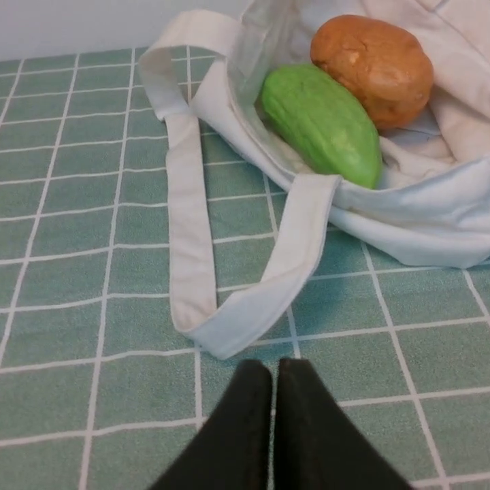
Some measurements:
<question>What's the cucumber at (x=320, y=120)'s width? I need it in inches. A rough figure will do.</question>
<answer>2in</answer>
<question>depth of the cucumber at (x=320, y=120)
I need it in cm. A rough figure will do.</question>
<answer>35cm</answer>
